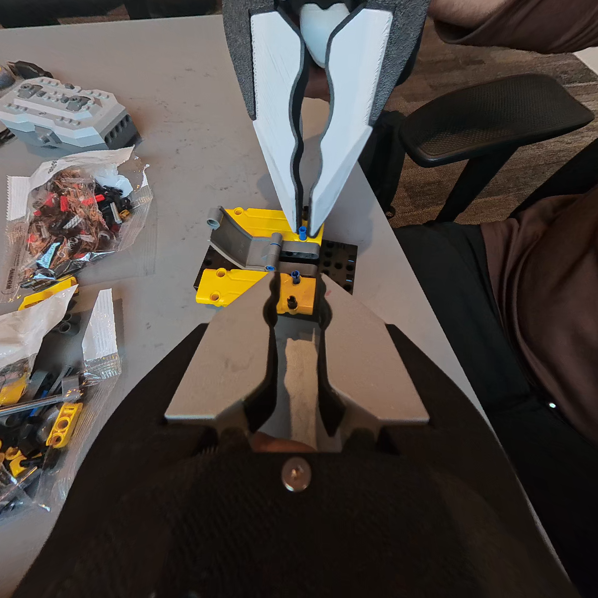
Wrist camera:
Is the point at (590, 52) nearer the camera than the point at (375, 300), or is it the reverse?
the point at (375, 300)
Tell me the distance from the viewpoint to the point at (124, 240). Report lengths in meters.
approx. 0.194 m
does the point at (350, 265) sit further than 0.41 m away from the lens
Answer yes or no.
no
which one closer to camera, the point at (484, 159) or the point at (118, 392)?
the point at (118, 392)
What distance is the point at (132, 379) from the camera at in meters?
approx. 0.163 m
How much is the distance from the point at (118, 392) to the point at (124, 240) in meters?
approx. 0.113 m
